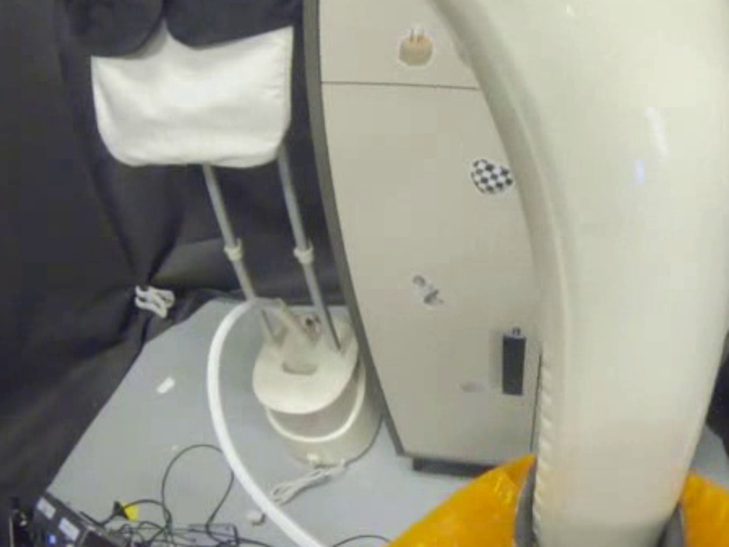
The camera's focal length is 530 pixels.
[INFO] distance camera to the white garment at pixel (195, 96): 59.8 cm.
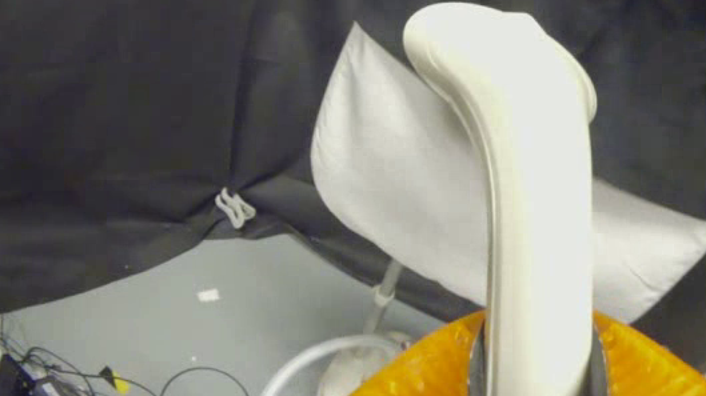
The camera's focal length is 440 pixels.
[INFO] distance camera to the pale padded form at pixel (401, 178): 31.1 cm.
